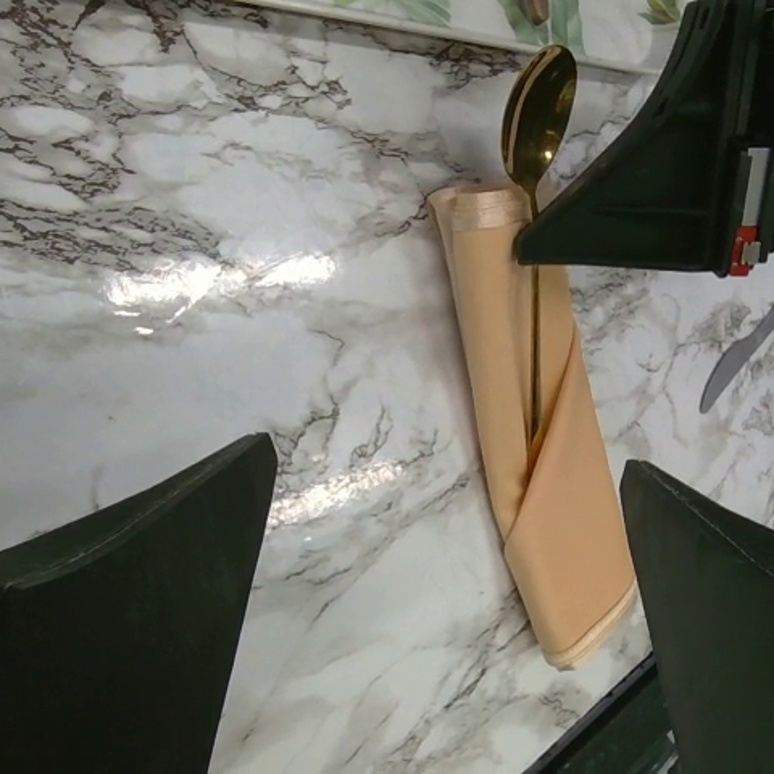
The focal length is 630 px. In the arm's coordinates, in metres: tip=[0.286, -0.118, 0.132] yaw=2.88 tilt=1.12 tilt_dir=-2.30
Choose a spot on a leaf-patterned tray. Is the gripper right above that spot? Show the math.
Leaf-patterned tray: at (624, 36)
Spot straight below the gripper: (239, 457)
Offset right in the picture ≈ 0.241 m
Offset up in the picture ≈ 0.261 m
Picture right, in the arm's axes = (cos(yaw), sin(yaw)) = (cos(2.88), sin(2.88)) = (-0.966, 0.259)
Picture up, in the arm's axes = (-sin(yaw), cos(yaw)) = (-0.259, -0.966)
Move = offset right × picture right + offset up × picture up = 0.241 × (-0.966, 0.259) + 0.261 × (-0.259, -0.966) = (-0.300, -0.190) m
Goal = tip + move = (0.286, -0.118) + (-0.300, -0.190) = (-0.014, -0.308) m
Length of the move = √((-0.300)² + (-0.190)²) = 0.355 m
Lined up (within 0.02 m)? 0.355 ≥ 0.02, so no
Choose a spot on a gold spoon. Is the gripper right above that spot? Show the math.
Gold spoon: at (539, 105)
Spot straight below the gripper: (239, 457)
Offset right in the picture ≈ 0.087 m
Offset up in the picture ≈ 0.138 m
Picture right, in the arm's axes = (cos(yaw), sin(yaw)) = (cos(2.88), sin(2.88)) = (-0.966, 0.259)
Picture up, in the arm's axes = (-sin(yaw), cos(yaw)) = (-0.259, -0.966)
Move = offset right × picture right + offset up × picture up = 0.087 × (-0.966, 0.259) + 0.138 × (-0.259, -0.966) = (-0.120, -0.111) m
Goal = tip + move = (0.286, -0.118) + (-0.120, -0.111) = (0.166, -0.229) m
Length of the move = √((-0.120)² + (-0.111)²) = 0.163 m
Lined up (within 0.02 m)? 0.163 ≥ 0.02, so no
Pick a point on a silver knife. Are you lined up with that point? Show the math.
Silver knife: at (736, 358)
Spot straight below the gripper: (239, 457)
Offset right in the picture ≈ 0.415 m
Offset up in the picture ≈ 0.067 m
Picture right, in the arm's axes = (cos(yaw), sin(yaw)) = (cos(2.88), sin(2.88)) = (-0.966, 0.259)
Picture up, in the arm's axes = (-sin(yaw), cos(yaw)) = (-0.259, -0.966)
Move = offset right × picture right + offset up × picture up = 0.415 × (-0.966, 0.259) + 0.067 × (-0.259, -0.966) = (-0.418, 0.043) m
Goal = tip + move = (0.286, -0.118) + (-0.418, 0.043) = (-0.132, -0.075) m
Length of the move = √((-0.418)² + 0.043²) = 0.420 m
Lined up (within 0.02 m)? 0.420 ≥ 0.02, so no
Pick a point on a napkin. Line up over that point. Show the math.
Napkin: at (550, 484)
Spot straight below the gripper: (239, 457)
Offset right in the picture ≈ 0.155 m
Offset up in the picture ≈ -0.018 m
Picture right, in the arm's axes = (cos(yaw), sin(yaw)) = (cos(2.88), sin(2.88)) = (-0.966, 0.259)
Picture up, in the arm's axes = (-sin(yaw), cos(yaw)) = (-0.259, -0.966)
Move = offset right × picture right + offset up × picture up = 0.155 × (-0.966, 0.259) + (-0.018) × (-0.259, -0.966) = (-0.145, 0.058) m
Goal = tip + move = (0.286, -0.118) + (-0.145, 0.058) = (0.141, -0.060) m
Length of the move = √((-0.145)² + 0.058²) = 0.156 m
Lined up already (within 0.02 m)? 0.156 ≥ 0.02, so no
